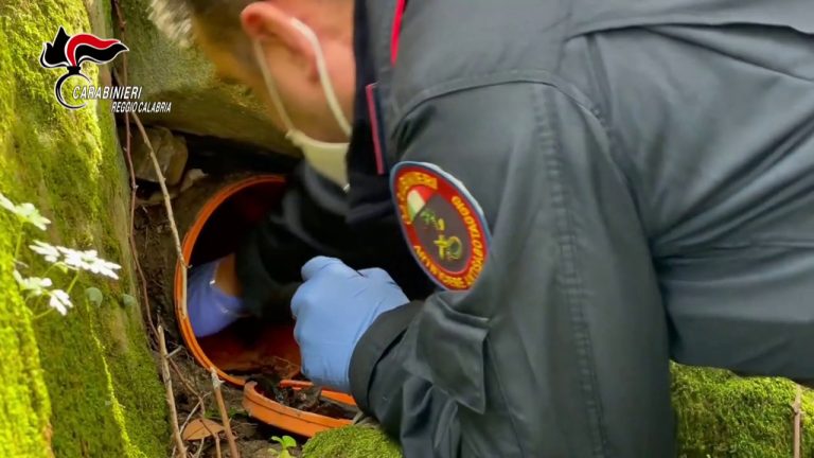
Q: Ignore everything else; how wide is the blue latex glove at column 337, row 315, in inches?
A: 3.5 in
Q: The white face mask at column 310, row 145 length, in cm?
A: 17.6 cm
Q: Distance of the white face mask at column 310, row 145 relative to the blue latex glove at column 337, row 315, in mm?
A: 235 mm
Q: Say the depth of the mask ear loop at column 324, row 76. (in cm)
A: 119.1 cm
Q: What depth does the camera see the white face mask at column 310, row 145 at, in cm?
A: 127.5 cm
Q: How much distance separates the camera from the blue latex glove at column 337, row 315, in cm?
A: 142.7 cm
